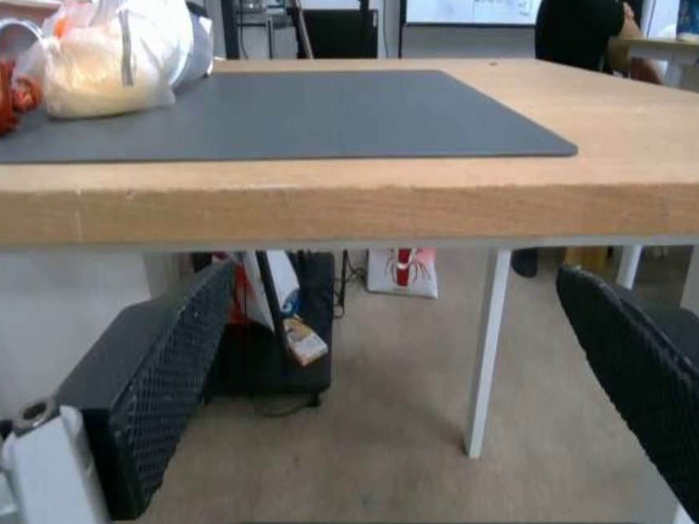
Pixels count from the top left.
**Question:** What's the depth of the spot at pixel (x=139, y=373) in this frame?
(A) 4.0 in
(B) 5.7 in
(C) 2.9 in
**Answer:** (C)

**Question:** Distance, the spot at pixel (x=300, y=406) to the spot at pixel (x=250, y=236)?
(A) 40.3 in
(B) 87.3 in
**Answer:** (A)

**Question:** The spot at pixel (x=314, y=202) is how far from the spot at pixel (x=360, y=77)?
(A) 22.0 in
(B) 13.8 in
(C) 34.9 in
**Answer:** (B)

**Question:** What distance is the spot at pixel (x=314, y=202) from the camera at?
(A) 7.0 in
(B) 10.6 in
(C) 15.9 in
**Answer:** (A)

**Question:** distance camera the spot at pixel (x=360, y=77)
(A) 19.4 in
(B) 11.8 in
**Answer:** (A)

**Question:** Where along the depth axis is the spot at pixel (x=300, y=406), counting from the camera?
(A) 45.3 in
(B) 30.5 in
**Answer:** (A)

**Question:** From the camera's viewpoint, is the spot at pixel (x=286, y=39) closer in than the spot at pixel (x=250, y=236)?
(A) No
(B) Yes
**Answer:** (A)

